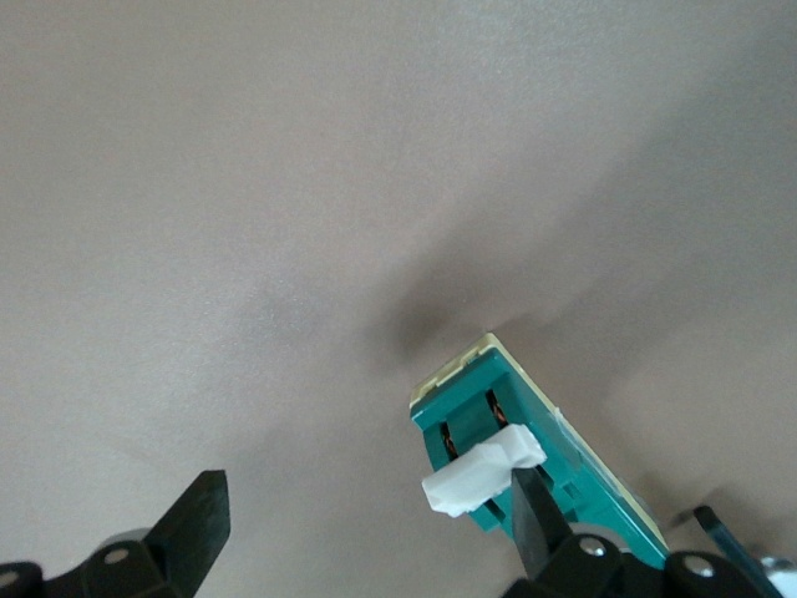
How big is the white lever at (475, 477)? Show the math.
True size ~ 4.1 cm
Endpoints: (431, 507), (535, 437)
Size in the image = sqrt((535 - 431)**2 + (507 - 437)**2) = 125 px
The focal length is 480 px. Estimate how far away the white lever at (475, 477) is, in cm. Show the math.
Distance = focal length * true size / size in the image = 480 * 4.1 / 125 = 15.7 cm
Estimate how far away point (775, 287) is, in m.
0.186
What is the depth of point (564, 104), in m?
0.179
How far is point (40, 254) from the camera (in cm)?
22.0
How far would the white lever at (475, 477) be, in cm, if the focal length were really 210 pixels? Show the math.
Distance = focal length * true size / size in the image = 210 * 4.1 / 125 = 6.9 cm
